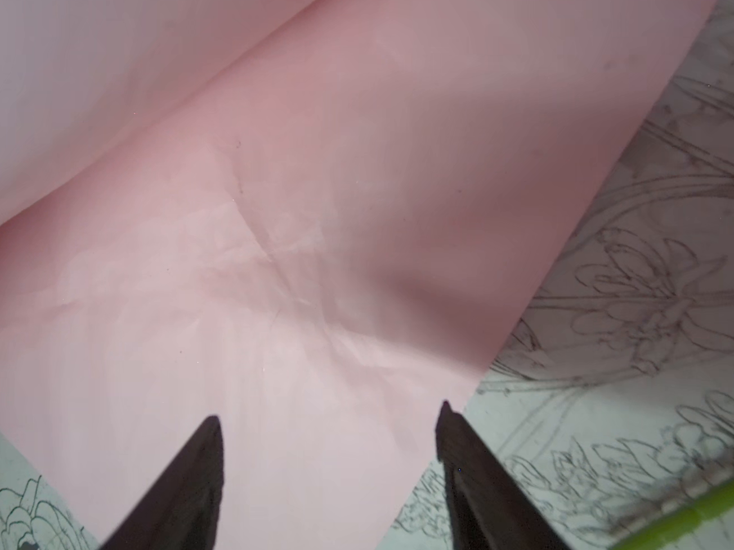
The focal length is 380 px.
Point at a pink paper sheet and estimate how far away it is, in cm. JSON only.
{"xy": [286, 270], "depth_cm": 15.7}
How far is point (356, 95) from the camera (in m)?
0.15
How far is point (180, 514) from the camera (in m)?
0.07
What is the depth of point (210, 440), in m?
0.08
